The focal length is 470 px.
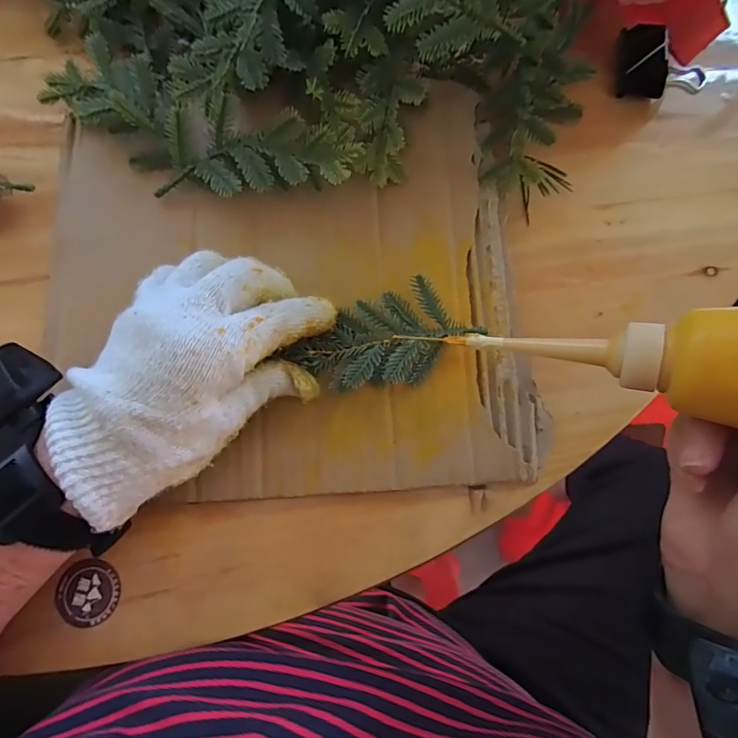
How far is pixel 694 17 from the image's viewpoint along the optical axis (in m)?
0.282

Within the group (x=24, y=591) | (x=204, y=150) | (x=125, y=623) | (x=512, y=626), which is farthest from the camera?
(x=512, y=626)

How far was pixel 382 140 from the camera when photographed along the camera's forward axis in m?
0.277

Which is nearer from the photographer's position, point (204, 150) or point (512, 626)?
point (204, 150)

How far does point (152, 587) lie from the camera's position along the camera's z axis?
259 millimetres

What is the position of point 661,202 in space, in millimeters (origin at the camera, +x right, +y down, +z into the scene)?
(191, -109, 306)

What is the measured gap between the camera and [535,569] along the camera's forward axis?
446 millimetres

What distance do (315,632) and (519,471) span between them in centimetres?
15.7

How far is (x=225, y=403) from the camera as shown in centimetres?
22.5

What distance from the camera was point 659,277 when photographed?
29.7 centimetres

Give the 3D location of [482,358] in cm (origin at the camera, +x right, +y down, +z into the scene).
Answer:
(6.7, -0.6, 27.6)

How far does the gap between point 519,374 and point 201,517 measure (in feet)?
0.662

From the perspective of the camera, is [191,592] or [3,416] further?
[191,592]

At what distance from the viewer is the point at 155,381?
0.653 feet

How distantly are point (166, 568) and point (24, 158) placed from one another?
10.71 inches

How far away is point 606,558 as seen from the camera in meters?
0.391

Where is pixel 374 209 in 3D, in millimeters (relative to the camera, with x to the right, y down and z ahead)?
(3, -98, 286)

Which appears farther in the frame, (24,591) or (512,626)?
(512,626)

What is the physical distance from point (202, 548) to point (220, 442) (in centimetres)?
7.5

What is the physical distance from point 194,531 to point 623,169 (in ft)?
1.145

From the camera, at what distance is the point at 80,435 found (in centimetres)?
20.2

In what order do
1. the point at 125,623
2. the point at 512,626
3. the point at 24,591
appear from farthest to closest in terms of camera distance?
the point at 512,626 → the point at 125,623 → the point at 24,591

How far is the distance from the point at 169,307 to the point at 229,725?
0.624ft
